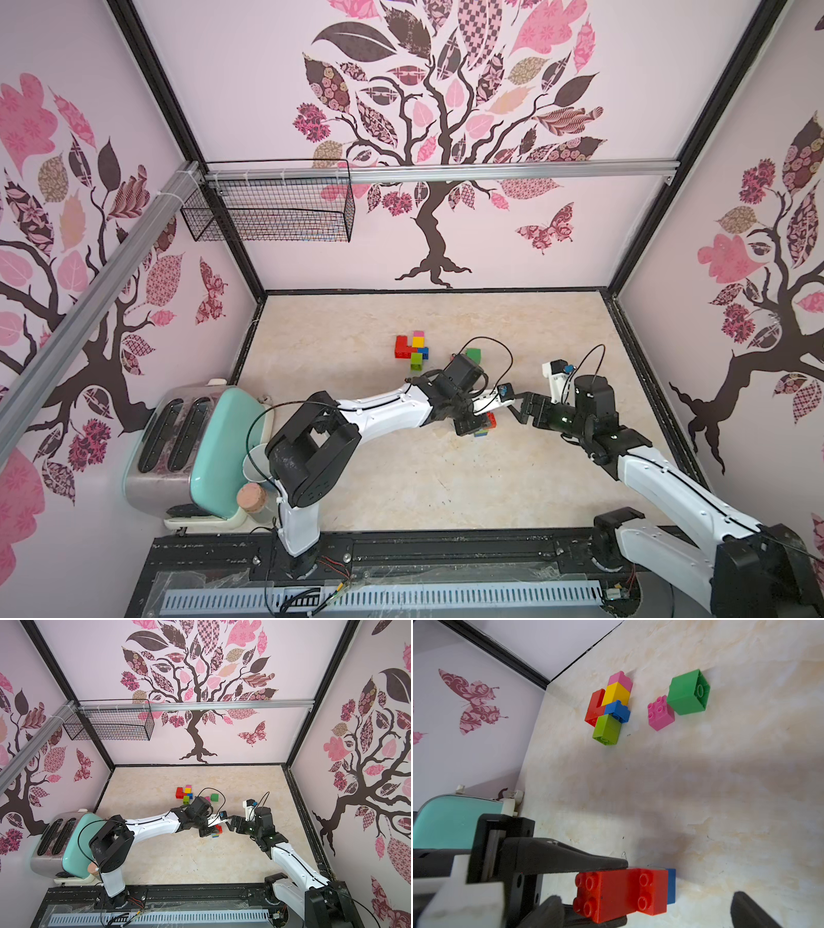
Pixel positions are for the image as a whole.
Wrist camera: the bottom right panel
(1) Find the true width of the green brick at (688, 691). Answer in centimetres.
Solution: Looks like 5.6cm.
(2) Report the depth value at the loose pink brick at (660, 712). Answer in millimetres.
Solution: It's 269mm away.
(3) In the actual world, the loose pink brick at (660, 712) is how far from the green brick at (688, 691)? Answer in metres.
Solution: Close to 0.047m.
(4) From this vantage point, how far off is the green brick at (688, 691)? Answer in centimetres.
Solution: Around 23.4cm.
